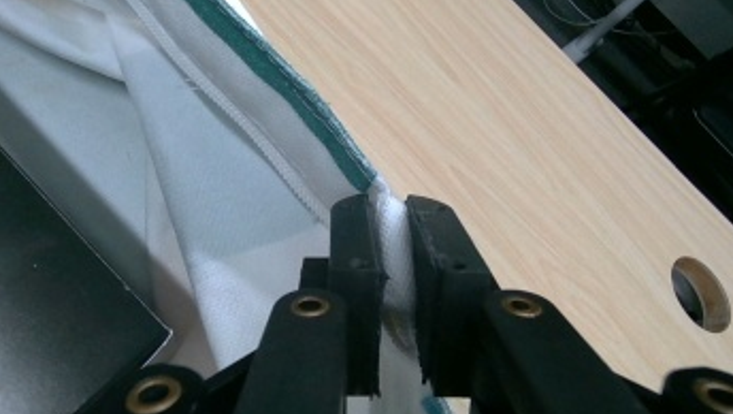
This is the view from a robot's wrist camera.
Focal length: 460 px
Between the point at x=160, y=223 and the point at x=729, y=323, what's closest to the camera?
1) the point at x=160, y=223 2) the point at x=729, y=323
1
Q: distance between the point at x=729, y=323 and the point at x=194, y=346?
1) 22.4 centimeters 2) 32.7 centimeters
2
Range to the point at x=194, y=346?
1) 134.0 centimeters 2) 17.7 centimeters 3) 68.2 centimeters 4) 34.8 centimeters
2
